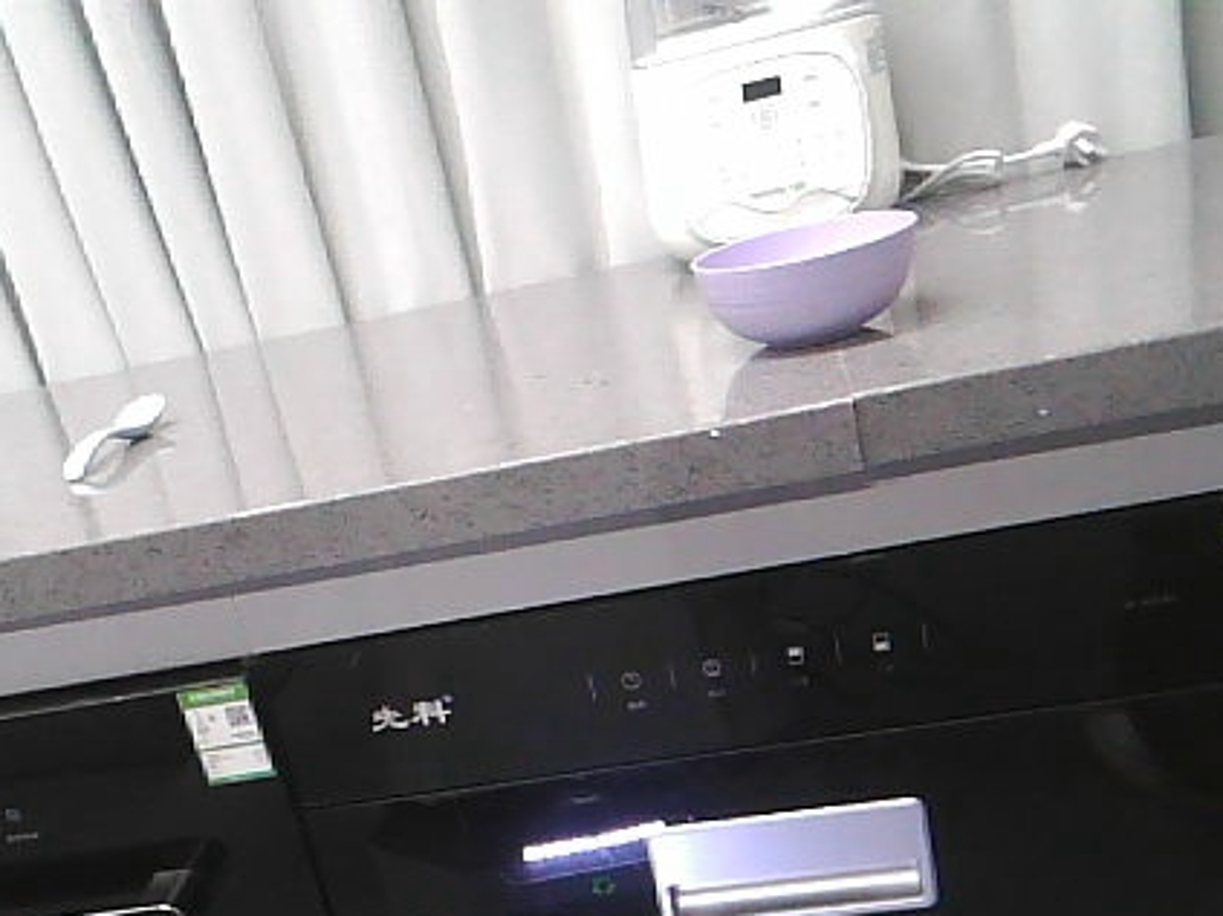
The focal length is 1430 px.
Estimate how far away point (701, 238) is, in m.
1.15
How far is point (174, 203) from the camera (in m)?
1.38
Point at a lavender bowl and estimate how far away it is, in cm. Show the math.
Location: (793, 287)
Edge pixels: (712, 306), (909, 260)
Size in the image = √((909 − 712)² + (306 − 260)²) = 202 px
Physical size ≈ 11.3 cm
Depth = focal length × physical size ÷ size in the image = 1430 × 11.3 ÷ 202 = 80.0 cm
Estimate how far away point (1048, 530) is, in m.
0.77
